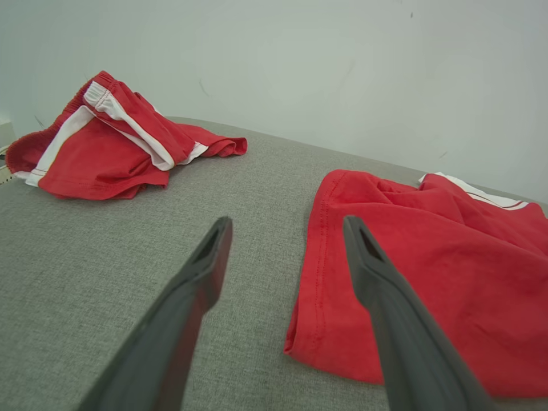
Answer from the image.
I want the one farther from the camera, pixel (x=317, y=320) or pixel (x=490, y=140). pixel (x=490, y=140)
does pixel (x=331, y=310) sit closer to the lens than pixel (x=428, y=220) does yes
Guess how far pixel (x=2, y=334) is from the lens. Spell it out. sixteen centimetres
What's the distance to pixel (x=39, y=315) from the camera position? Spell it out. seventeen centimetres
If I drew a straight line from pixel (x=331, y=310) to pixel (x=7, y=319), how long would it be? Spell it out. twenty centimetres
Give me the direct distance from pixel (x=39, y=315) to pixel (x=428, y=220). Spell it out. twenty-eight centimetres
Pixel (x=7, y=319) is how far from the camera? Spell it out. seventeen centimetres
Any idea how far pixel (x=490, y=140) is from pixel (x=317, y=320)? Spell it out. sixty-two centimetres
